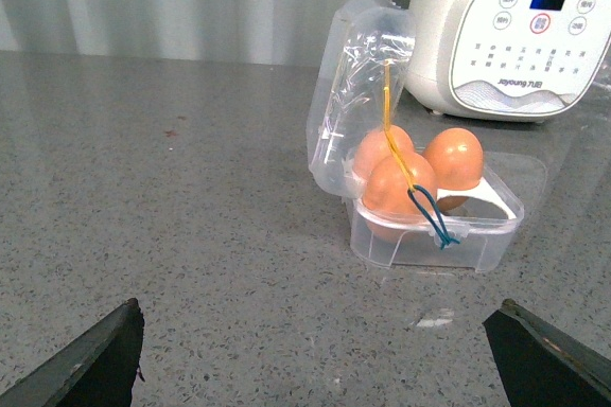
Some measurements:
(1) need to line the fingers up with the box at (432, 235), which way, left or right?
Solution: Right for the box at (432, 235).
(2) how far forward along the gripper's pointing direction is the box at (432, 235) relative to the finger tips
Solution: About 12.4 cm.
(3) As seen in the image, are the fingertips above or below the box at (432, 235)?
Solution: In the image, the fingertips are below the box at (432, 235).
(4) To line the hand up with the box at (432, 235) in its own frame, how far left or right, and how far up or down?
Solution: You'd move 7.8 cm to the right and 5.4 cm down.
